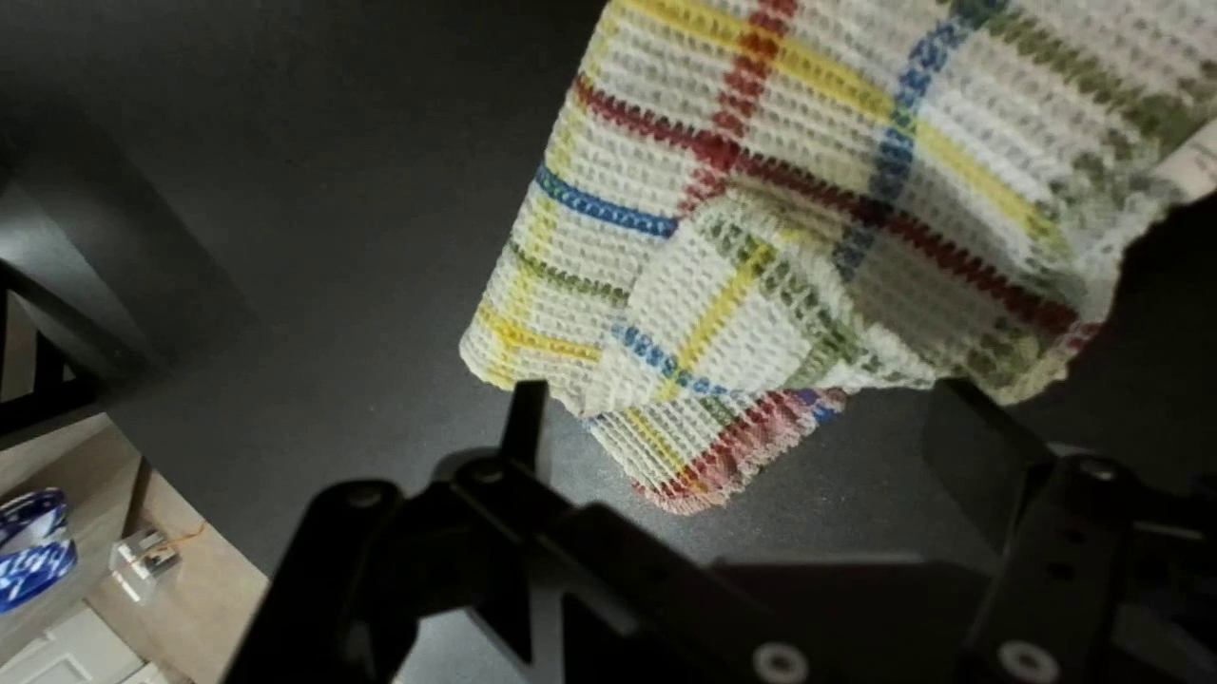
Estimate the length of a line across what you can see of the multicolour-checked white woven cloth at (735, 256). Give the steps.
Physical size ≈ 16.4 cm
Opposite edges: (500, 256), (1122, 256)
Size in the image = 1122 − 500 = 622 px
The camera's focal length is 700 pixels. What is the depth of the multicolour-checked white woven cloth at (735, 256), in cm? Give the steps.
Distance from the camera = focal length × physical size ÷ size in the image = 700 × 16.4 ÷ 622 = 18.5 cm
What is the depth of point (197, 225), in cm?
36.6
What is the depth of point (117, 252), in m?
0.43
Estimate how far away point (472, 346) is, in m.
0.25
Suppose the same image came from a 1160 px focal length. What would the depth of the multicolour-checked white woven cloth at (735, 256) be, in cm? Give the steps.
Distance from the camera = focal length × physical size ÷ size in the image = 1160 × 16.4 ÷ 622 = 30.6 cm
